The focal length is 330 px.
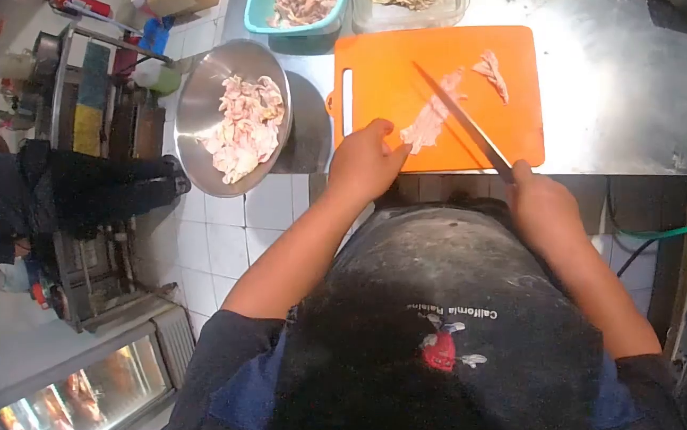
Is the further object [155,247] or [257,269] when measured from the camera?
[155,247]

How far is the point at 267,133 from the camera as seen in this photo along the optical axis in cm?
58.6

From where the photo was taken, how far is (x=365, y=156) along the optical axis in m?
0.437

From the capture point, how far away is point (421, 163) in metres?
0.499

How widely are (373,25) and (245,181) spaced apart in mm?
361

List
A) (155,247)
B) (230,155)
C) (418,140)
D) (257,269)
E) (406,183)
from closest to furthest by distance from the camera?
(257,269) → (418,140) → (230,155) → (406,183) → (155,247)

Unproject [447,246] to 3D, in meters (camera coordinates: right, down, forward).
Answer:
(0.111, 0.036, 0.340)

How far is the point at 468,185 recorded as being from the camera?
1238 mm

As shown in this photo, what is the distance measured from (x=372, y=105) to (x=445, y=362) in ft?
1.387

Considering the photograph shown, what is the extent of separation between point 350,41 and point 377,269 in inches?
16.04

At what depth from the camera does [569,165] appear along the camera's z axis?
0.422 m

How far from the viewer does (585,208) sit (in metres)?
1.058

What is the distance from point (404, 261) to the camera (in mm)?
329

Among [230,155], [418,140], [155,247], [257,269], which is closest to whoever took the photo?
[257,269]

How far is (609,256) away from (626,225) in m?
0.159

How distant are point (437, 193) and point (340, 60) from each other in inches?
34.80

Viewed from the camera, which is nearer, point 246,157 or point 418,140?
point 418,140

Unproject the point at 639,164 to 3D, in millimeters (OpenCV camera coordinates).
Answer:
(492, -72, 374)

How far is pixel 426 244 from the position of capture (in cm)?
35.1

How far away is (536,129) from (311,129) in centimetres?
38.9

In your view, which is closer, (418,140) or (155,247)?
(418,140)

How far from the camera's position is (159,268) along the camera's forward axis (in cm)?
192.0

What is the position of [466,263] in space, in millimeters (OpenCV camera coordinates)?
(120, 50, 305)
